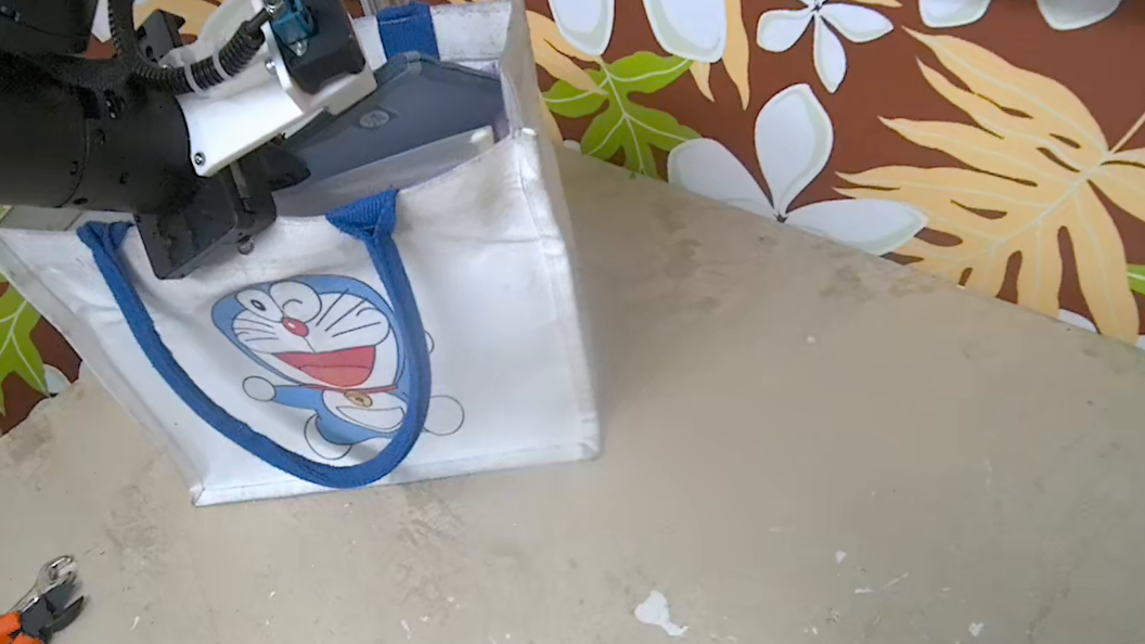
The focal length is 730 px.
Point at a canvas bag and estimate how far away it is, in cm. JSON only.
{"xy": [452, 247], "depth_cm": 37.8}
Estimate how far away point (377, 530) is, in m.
0.516
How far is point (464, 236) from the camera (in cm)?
37.5
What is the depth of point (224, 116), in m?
0.325
